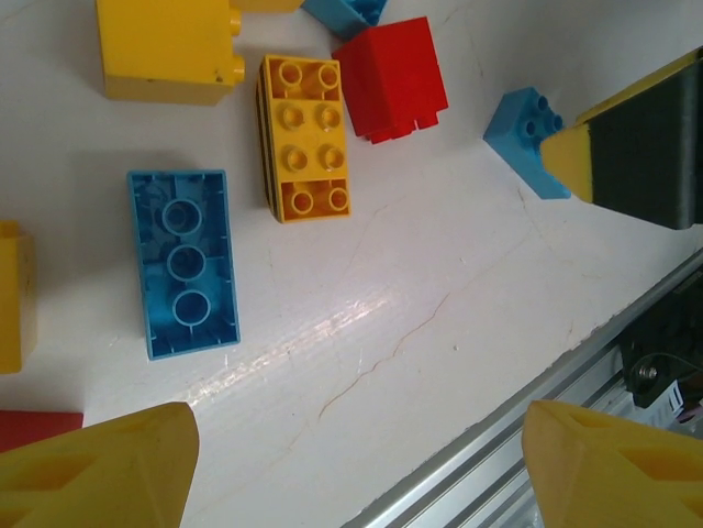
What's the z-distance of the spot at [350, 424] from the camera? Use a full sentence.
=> The distance from the camera to the spot at [350, 424] comes out to 21.8cm.
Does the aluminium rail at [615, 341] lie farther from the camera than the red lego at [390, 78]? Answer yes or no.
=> yes
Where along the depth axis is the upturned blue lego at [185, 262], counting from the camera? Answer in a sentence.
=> The estimated depth of the upturned blue lego at [185, 262] from the camera is 15.3cm.
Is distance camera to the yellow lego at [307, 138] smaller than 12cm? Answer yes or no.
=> no
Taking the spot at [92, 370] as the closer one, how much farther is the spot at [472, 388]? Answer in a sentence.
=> Seen from the camera, the spot at [472, 388] lies further off than the spot at [92, 370] by about 10.0cm.
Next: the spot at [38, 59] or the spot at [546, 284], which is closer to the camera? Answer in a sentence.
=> Comparing the spot at [38, 59] with the spot at [546, 284], the nearer to the camera is the spot at [38, 59].
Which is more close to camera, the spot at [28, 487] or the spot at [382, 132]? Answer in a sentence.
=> Between the spot at [28, 487] and the spot at [382, 132], the one that comes first in depth is the spot at [28, 487].
